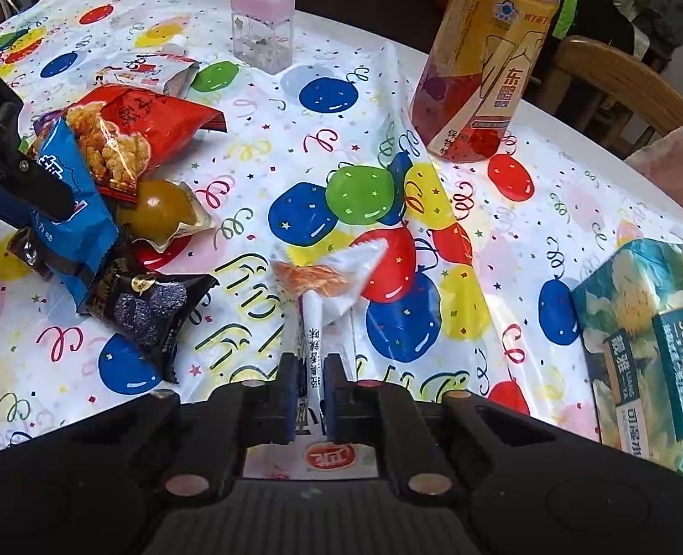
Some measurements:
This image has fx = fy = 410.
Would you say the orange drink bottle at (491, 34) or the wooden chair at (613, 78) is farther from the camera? I think the wooden chair.
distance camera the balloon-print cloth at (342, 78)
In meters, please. It's roughly 0.317 meters from the lens.
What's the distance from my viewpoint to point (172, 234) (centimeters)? 21.0 centimeters, roughly.
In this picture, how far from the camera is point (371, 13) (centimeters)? Roughly 176.6 centimeters from the viewpoint.
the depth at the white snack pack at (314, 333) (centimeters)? The camera is 14.2 centimeters from the white snack pack at (314, 333).
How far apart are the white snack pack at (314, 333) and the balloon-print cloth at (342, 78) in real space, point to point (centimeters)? The distance is about 25.4 centimeters.
